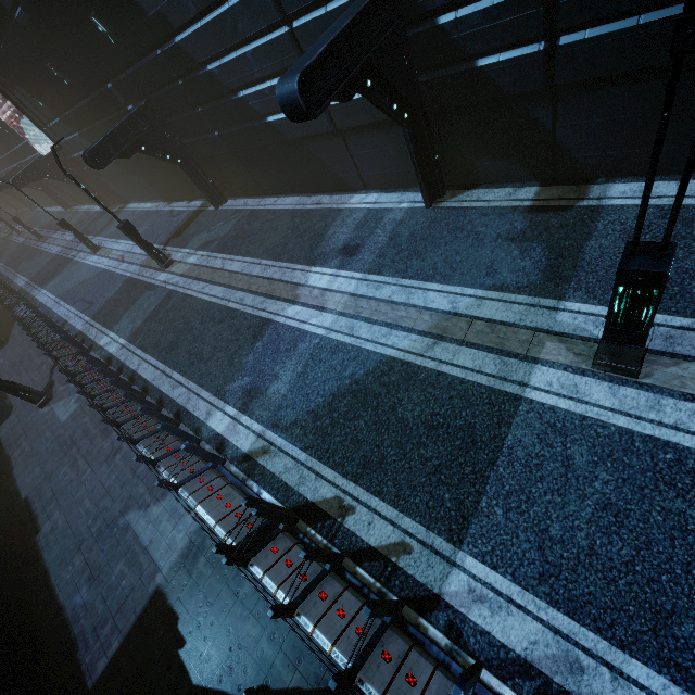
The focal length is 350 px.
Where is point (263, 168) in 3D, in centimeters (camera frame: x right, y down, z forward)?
(-352, -748, 1455)

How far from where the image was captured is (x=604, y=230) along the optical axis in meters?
7.40

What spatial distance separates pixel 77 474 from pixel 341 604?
9.82 meters

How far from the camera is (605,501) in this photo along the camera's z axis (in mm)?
4977

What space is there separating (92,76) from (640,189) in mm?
21122

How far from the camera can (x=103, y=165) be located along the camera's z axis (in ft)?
45.1

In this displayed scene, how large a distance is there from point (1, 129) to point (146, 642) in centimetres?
3972

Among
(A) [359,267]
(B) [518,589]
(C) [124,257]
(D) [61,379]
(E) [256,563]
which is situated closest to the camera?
(B) [518,589]

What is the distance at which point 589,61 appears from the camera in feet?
21.1

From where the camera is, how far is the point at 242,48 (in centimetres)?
1009

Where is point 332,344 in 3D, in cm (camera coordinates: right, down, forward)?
(-38, -7, 902)

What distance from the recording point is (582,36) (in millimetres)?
6223

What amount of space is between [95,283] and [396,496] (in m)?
21.3

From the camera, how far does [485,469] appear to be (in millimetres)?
5863

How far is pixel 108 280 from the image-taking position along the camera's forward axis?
19.1 meters

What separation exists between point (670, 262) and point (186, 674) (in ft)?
31.5

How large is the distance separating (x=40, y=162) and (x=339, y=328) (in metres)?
30.0

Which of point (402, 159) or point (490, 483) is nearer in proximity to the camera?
point (490, 483)

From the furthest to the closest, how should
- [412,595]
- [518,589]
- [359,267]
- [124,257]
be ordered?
1. [124,257]
2. [359,267]
3. [412,595]
4. [518,589]

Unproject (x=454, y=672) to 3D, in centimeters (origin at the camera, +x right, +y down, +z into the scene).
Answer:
(140, 426, 455)

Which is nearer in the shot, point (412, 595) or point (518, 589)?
point (518, 589)

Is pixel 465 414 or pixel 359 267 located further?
pixel 359 267

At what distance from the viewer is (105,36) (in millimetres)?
12836
